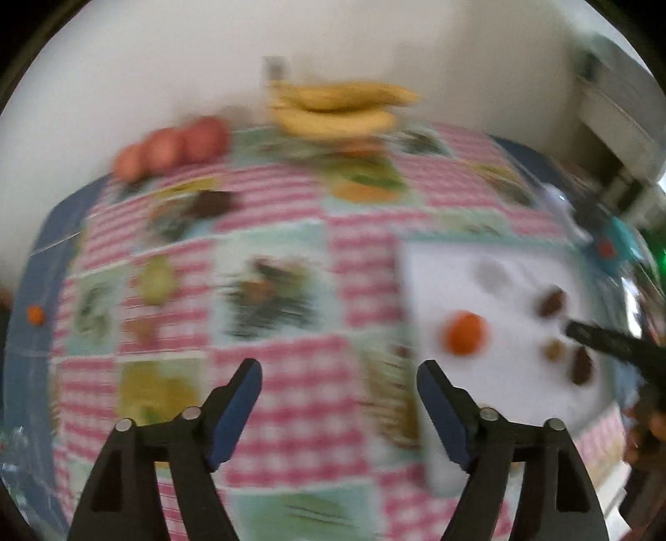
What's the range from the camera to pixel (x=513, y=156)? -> 38.5 centimetres
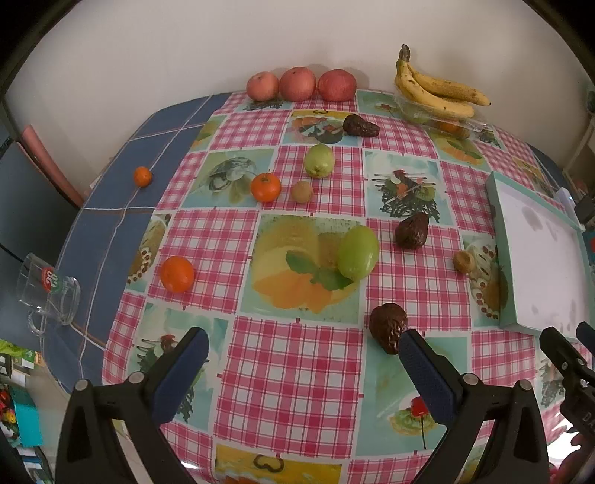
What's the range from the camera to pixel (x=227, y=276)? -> 23.2 centimetres
